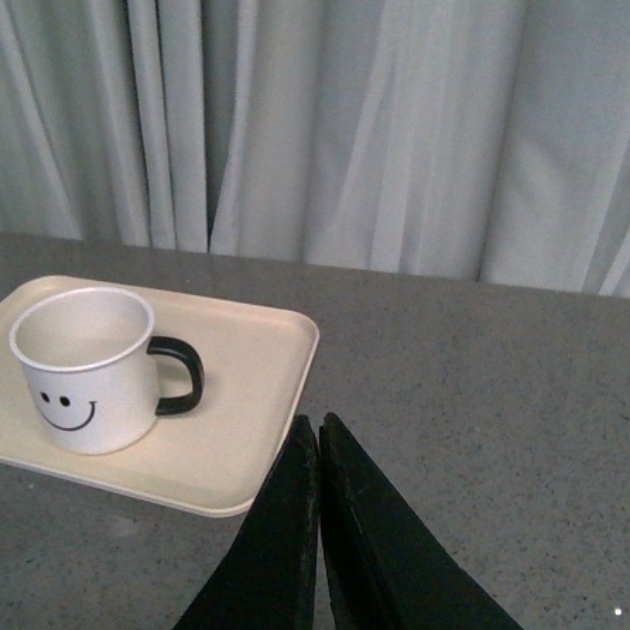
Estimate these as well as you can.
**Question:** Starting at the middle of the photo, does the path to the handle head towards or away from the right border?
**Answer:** away from

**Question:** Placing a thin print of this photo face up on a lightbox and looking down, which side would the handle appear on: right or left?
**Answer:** left

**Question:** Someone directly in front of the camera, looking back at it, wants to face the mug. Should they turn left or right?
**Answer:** right

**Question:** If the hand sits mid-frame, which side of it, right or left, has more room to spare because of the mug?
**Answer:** right

